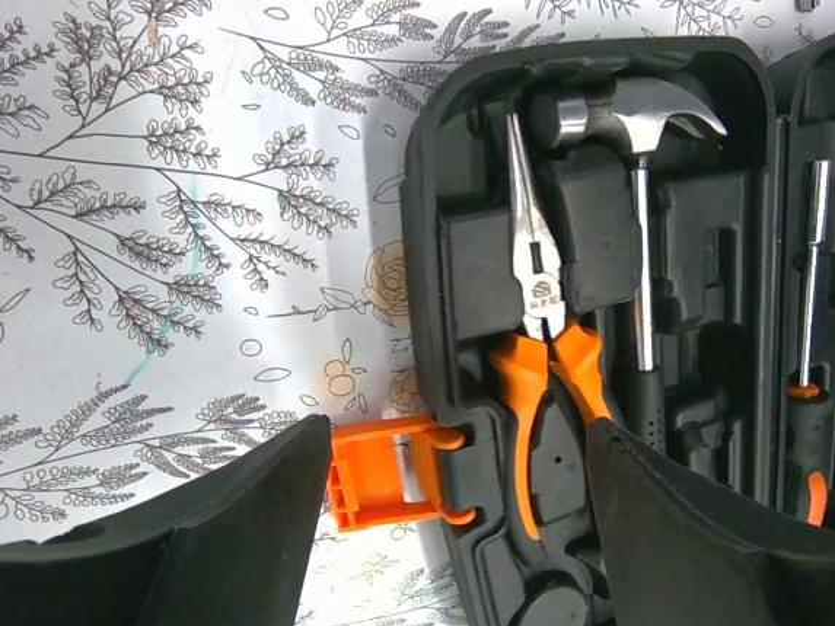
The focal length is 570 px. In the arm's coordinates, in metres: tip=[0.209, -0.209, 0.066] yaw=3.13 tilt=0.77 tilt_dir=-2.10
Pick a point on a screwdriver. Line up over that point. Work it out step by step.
Screwdriver: pixel (808, 401)
Where the gripper would land: (387, 376)
Error right in the image ≈ 0.193 m
Error up in the image ≈ -0.027 m
Image right, in the arm's axes = (cos(yaw), sin(yaw)) = (cos(3.13), sin(3.13)) = (-1.000, 0.012)
Image up, in the arm's axes = (-sin(yaw), cos(yaw)) = (-0.012, -1.000)
Move = error right · image right + error up · image up = 0.193 · (-1.000, 0.012) + (-0.027) · (-0.012, -1.000) = (-0.193, 0.029) m
Goal = tip + move = (0.209, -0.209) + (-0.193, 0.029) = (0.016, -0.180) m
Distance to move = √((-0.193)² + 0.029²) = 0.195 m
Already lined up (within 0.02 m)? 0.195 ≥ 0.02, so no
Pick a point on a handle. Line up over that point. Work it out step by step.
Handle: pixel (646, 415)
Where the gripper would land: (387, 376)
Error right in the image ≈ 0.100 m
Error up in the image ≈ -0.023 m
Image right, in the arm's axes = (cos(yaw), sin(yaw)) = (cos(3.13), sin(3.13)) = (-1.000, 0.012)
Image up, in the arm's axes = (-sin(yaw), cos(yaw)) = (-0.012, -1.000)
Move = error right · image right + error up · image up = 0.100 · (-1.000, 0.012) + (-0.023) · (-0.012, -1.000) = (-0.100, 0.024) m
Goal = tip + move = (0.209, -0.209) + (-0.100, 0.024) = (0.109, -0.185) m
Distance to move = √((-0.100)² + 0.024²) = 0.103 m
Already lined up (within 0.02 m)? 0.103 ≥ 0.02, so no
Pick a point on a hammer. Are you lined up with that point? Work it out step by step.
Hammer: pixel (627, 115)
Where the gripper would land: (387, 376)
Error right in the image ≈ 0.077 m
Error up in the image ≈ 0.088 m
Image right, in the arm's axes = (cos(yaw), sin(yaw)) = (cos(3.13), sin(3.13)) = (-1.000, 0.012)
Image up, in the arm's axes = (-sin(yaw), cos(yaw)) = (-0.012, -1.000)
Move = error right · image right + error up · image up = 0.077 · (-1.000, 0.012) + 0.088 · (-0.012, -1.000) = (-0.078, -0.087) m
Goal = tip + move = (0.209, -0.209) + (-0.078, -0.087) = (0.131, -0.296) m
Distance to move = √((-0.078)² + (-0.087)²) = 0.117 m
Lined up (within 0.02 m)? 0.117 ≥ 0.02, so no
